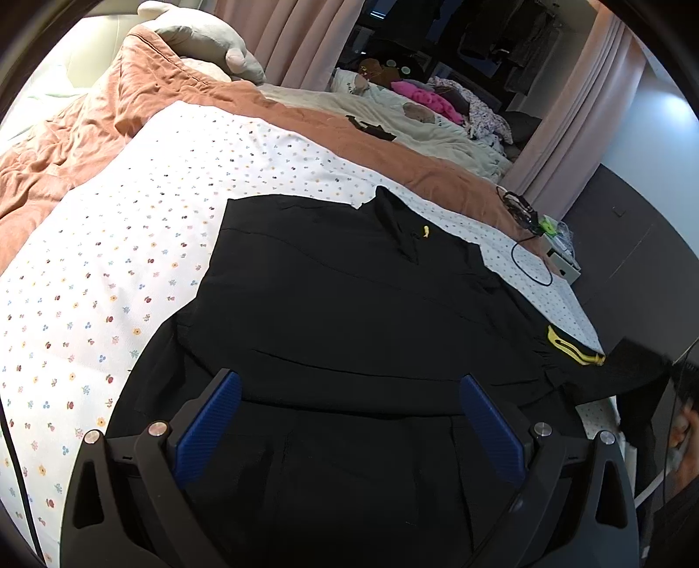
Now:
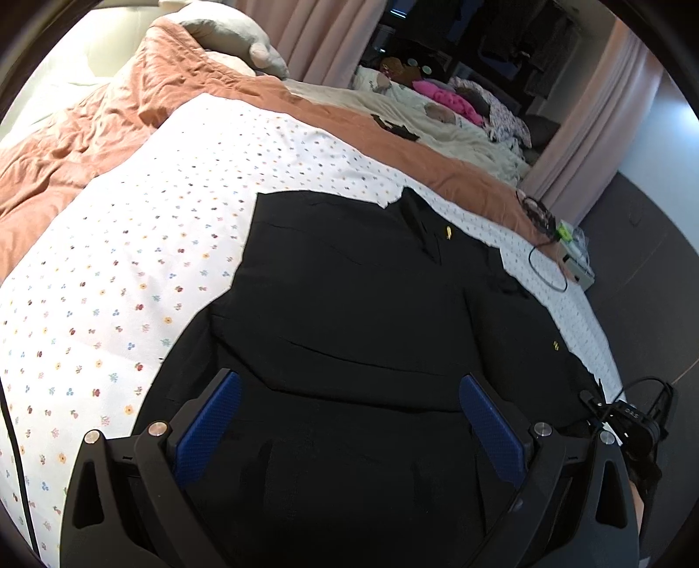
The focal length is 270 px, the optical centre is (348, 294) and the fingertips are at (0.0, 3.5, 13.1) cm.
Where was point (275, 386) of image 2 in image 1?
[246, 396]
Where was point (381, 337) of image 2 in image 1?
[353, 343]
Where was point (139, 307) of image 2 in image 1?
[109, 319]
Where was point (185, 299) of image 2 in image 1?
[154, 309]
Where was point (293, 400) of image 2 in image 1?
[262, 410]
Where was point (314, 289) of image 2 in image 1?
[282, 294]
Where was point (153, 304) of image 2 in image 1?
[123, 316]
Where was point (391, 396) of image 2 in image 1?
[366, 403]
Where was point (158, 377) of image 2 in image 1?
[126, 388]
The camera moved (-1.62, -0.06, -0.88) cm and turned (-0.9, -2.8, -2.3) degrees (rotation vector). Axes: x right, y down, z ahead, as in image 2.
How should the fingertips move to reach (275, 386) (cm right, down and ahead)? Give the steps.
Same point in image 1: (246, 396)
Lens distortion: too large to triangulate
Depth by eye ≈ 18.2 cm
Right of the camera ≈ -5.3 cm
Down from the camera ≈ 6.6 cm
Offset = (right, down, depth) - fingertips = (-5.3, 6.6, 18.2) - (0.0, 3.5, 13.1) = (-5.3, 3.1, 5.1) cm
Is that point where the fingertips would close? no
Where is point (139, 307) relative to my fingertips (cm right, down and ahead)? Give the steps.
Same point in image 1: (109, 319)
Lens distortion: too large to triangulate
Depth by eye ≈ 17.8 cm
Right of the camera ≈ -17.7 cm
Down from the camera ≈ 1.1 cm
Offset = (right, down, depth) - fingertips = (-17.7, 1.1, 17.8) - (0.0, 3.5, 13.1) = (-17.7, -2.4, 4.7) cm
Is that point where the fingertips would close? no
